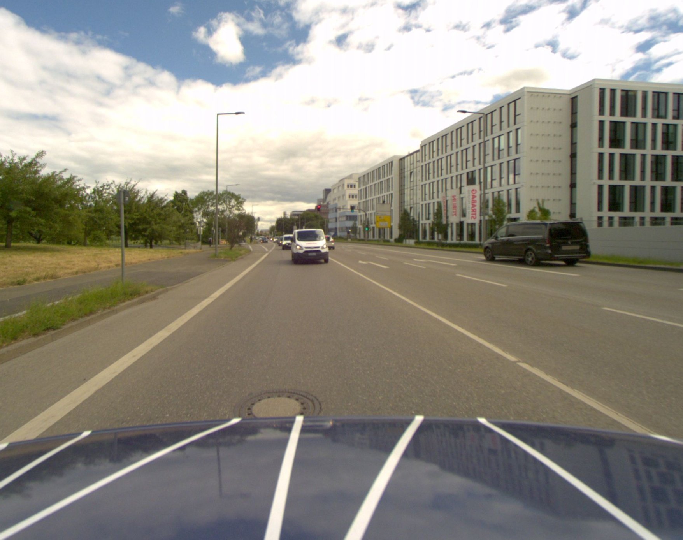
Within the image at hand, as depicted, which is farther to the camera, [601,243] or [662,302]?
[601,243]

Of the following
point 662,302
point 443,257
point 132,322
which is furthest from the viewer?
point 443,257

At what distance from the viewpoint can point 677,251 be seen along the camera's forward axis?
1934 cm

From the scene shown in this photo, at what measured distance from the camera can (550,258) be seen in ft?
49.4

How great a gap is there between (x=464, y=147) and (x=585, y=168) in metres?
15.6

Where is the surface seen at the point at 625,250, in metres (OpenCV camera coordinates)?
(15.63, -1.20, 21.93)

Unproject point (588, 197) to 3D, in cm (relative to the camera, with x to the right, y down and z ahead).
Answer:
(2705, -824, 4266)

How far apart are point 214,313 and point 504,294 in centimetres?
730

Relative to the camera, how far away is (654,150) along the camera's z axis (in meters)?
43.4

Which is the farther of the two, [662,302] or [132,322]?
[662,302]

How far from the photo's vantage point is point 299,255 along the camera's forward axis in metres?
19.2

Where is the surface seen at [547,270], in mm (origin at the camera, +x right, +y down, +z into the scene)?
(7896, -62, 15052)

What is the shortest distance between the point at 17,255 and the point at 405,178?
71.4 meters

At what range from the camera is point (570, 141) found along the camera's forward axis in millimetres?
43884

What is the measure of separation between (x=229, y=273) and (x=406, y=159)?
224 feet

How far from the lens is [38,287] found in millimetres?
10431

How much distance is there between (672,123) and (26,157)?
61.6 m

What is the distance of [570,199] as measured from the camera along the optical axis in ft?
146

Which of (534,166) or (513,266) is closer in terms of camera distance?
(513,266)

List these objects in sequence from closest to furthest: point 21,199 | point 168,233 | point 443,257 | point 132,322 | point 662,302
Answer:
point 132,322 → point 662,302 → point 21,199 → point 443,257 → point 168,233

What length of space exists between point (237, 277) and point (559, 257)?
12505mm

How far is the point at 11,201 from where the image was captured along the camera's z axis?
14.8m

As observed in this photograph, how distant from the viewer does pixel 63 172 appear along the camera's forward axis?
18.3 meters
